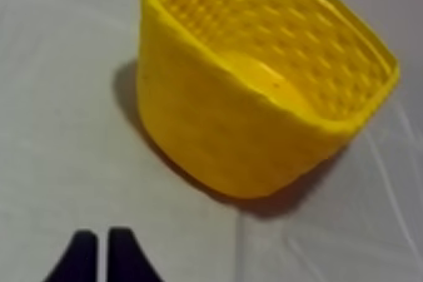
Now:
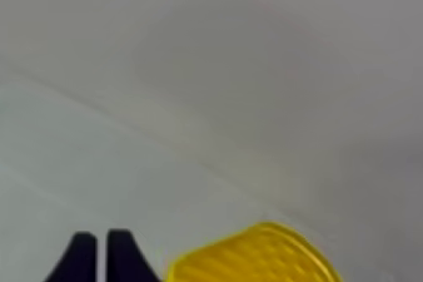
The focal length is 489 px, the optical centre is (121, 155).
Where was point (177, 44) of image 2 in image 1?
out of view
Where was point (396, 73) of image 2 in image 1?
out of view
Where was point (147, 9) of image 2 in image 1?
out of view
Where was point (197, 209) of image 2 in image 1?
out of view
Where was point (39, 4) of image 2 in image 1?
out of view
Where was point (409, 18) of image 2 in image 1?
out of view
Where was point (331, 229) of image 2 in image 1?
hidden
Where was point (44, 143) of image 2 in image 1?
out of view
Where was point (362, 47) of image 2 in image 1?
out of view
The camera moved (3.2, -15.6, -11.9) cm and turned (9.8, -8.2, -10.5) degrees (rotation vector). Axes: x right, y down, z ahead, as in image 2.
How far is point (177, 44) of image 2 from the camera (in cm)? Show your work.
Match in image 1: out of view, so can't triangulate
Estimated depth ≈ 64.3 cm
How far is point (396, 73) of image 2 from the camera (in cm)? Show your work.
Match in image 1: out of view, so can't triangulate
Estimated depth ≈ 54.4 cm
